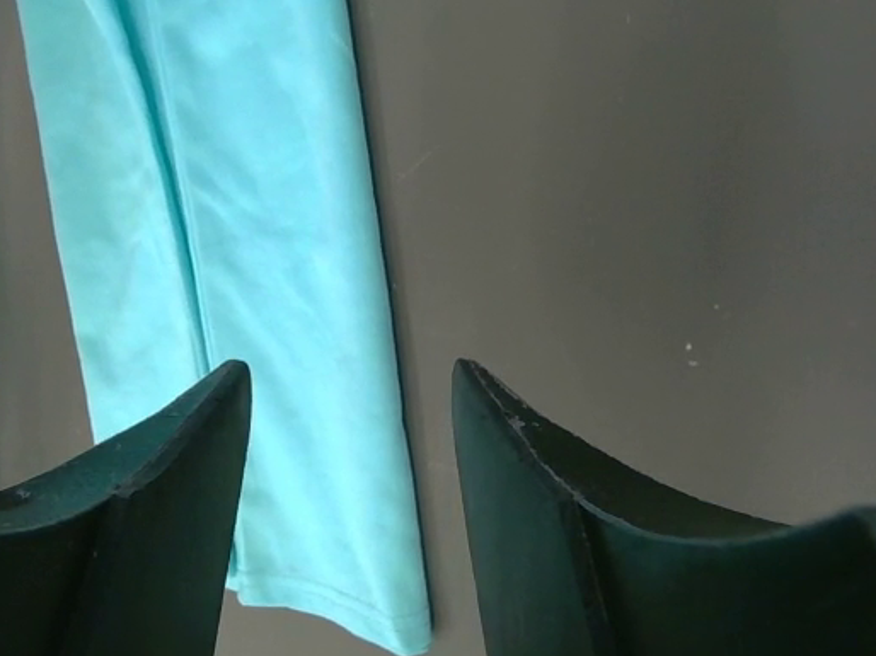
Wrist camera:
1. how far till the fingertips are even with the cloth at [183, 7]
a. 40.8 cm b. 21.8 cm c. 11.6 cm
b. 21.8 cm
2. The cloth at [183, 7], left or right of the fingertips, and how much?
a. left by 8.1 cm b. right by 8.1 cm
a. left by 8.1 cm
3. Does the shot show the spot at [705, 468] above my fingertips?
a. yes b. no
b. no
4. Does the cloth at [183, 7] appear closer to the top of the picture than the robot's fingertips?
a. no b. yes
b. yes
